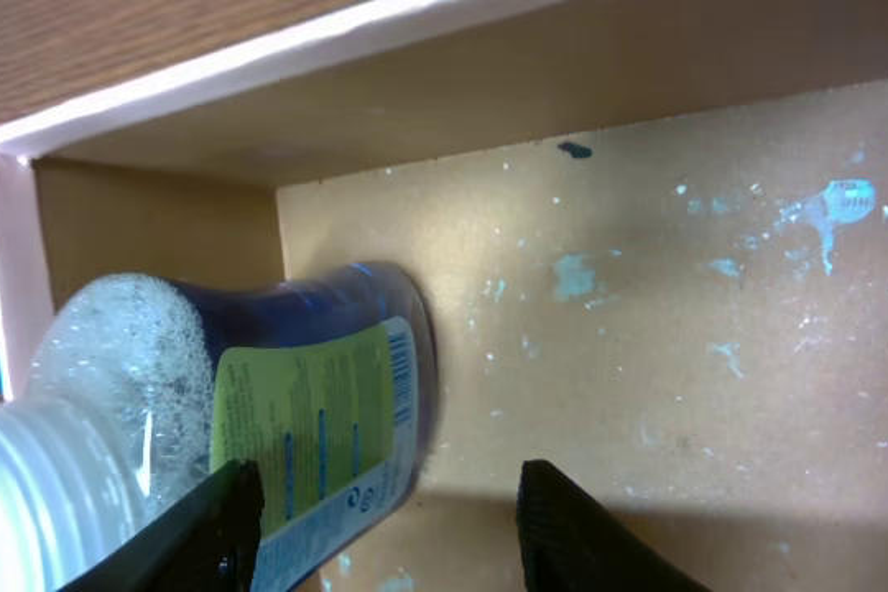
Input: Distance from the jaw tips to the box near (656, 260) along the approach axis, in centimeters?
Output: about 6.6 cm
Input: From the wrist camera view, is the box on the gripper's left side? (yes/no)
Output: no
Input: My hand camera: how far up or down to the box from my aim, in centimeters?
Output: up 1.9 cm
